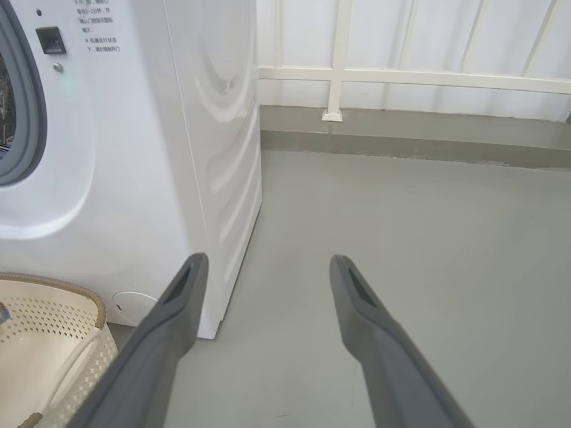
(1) Is the spot at pixel x=227, y=366 more in the foreground than the spot at pixel x=467, y=89?
Solution: yes
(2) Is the spot at pixel x=534, y=304 more in the foreground than the spot at pixel x=268, y=390?
Solution: no
(3) Is the spot at pixel x=291, y=276 more in the foreground than the spot at pixel x=535, y=125?
Solution: yes
(4) Give me the range from the camera to the spot at pixel x=425, y=202. Give it in inches.
Solution: 31.1
